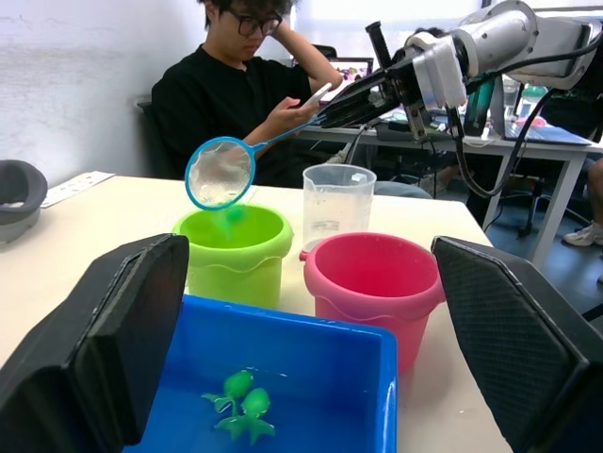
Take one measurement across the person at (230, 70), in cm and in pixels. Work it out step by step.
Physical span ~ 45.2 cm
Opposite edges: (152, 104), (304, 39)
Span in pixels = sqrt((304 - 152)**2 + (104 - 39)**2) = 165 px
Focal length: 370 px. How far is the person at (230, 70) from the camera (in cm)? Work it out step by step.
Depth = focal length * physical span / span in pixels = 370 * 45.2 / 165 = 101.4 cm
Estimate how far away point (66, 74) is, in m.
0.715
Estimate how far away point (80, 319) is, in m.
0.058
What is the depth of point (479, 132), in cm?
114.6
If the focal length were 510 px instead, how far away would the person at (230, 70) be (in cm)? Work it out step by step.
Depth = focal length * physical span / span in pixels = 510 * 45.2 / 165 = 139.7 cm
